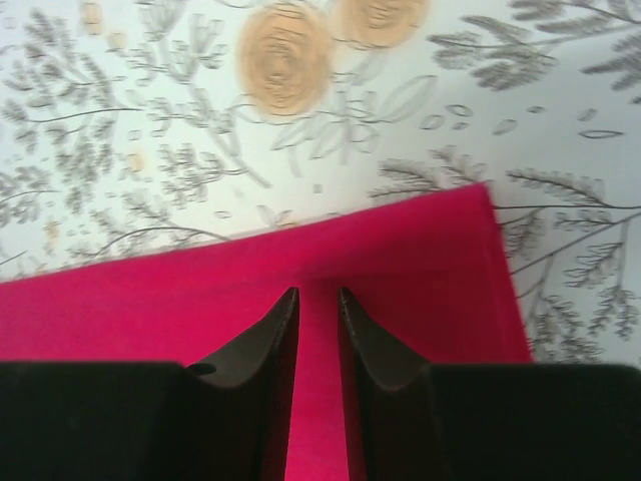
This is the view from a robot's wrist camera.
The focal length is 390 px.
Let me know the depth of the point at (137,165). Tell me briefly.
Estimated at 19.3 cm.

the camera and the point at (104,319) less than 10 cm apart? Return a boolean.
false

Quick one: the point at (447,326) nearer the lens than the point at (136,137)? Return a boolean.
true

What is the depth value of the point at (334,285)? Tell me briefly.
I'd say 15.3 cm.

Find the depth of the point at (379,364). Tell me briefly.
Approximately 7.7 cm.

